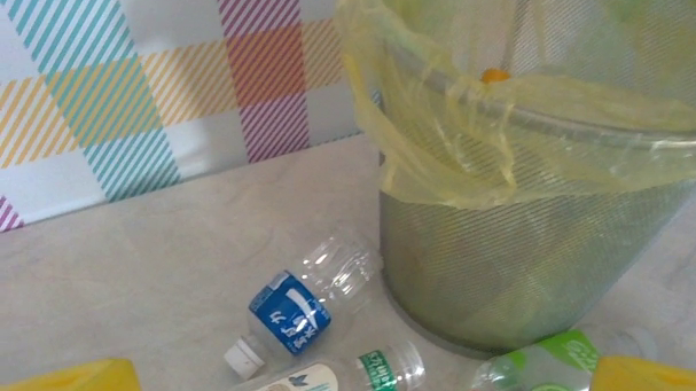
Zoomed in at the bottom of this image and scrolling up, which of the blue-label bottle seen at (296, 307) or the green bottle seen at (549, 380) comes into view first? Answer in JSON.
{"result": "the green bottle"}
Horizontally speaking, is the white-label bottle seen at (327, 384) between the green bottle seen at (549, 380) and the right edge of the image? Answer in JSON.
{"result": "no"}
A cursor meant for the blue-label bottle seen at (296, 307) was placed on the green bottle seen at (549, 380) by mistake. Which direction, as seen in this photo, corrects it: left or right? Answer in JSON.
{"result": "left"}
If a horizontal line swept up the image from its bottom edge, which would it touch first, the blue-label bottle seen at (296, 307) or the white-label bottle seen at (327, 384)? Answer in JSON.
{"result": "the white-label bottle"}
